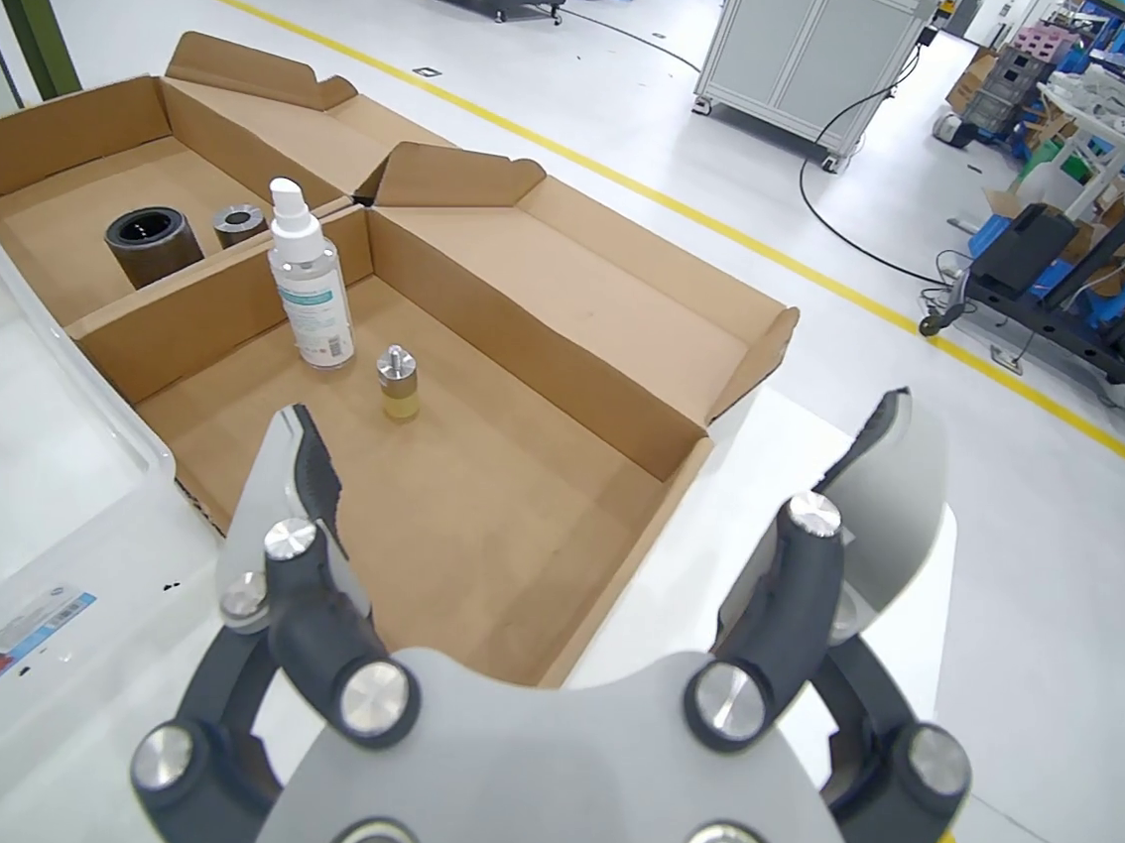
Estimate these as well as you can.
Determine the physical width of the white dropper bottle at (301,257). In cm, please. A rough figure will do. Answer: 4
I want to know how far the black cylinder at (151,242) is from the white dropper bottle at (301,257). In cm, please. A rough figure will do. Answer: 13
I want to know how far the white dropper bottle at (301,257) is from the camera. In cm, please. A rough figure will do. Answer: 29
